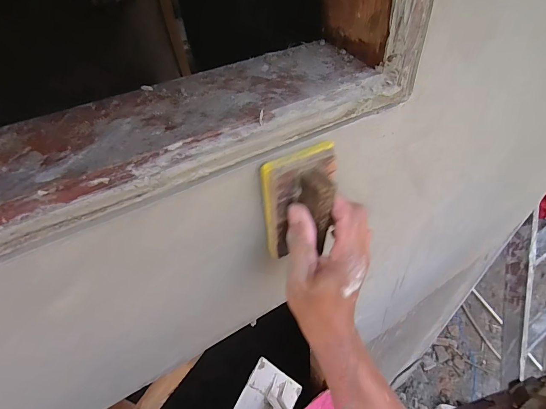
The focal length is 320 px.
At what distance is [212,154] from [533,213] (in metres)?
1.078

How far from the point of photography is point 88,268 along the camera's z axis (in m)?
0.234

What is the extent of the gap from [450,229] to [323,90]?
478 millimetres

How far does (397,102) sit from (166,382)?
1.414ft

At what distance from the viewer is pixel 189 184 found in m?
0.233

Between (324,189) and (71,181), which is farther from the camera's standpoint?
(324,189)

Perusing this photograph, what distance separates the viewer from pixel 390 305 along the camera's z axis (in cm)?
70.9

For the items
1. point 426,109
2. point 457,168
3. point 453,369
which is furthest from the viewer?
point 453,369

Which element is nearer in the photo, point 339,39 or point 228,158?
point 228,158

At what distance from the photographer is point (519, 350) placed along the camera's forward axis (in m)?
1.108

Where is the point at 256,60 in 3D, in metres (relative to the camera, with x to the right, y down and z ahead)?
(-0.015, -0.136, 0.302)

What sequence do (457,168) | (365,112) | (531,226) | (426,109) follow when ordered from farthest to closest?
(531,226) > (457,168) > (426,109) > (365,112)

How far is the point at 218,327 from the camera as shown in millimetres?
371

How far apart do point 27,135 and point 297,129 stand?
0.631 feet

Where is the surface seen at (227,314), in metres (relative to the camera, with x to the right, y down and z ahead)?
(-0.050, 0.123, 0.361)

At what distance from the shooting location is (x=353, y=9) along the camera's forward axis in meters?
0.276

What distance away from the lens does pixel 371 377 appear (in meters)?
0.261

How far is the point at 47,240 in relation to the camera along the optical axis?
209 millimetres

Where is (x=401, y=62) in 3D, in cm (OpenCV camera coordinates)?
(11.0, -12.2, 26.2)

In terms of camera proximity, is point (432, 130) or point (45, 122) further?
point (432, 130)

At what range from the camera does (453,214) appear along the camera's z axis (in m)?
0.542

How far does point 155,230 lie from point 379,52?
0.234m

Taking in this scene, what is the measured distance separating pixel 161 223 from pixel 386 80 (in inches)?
8.76
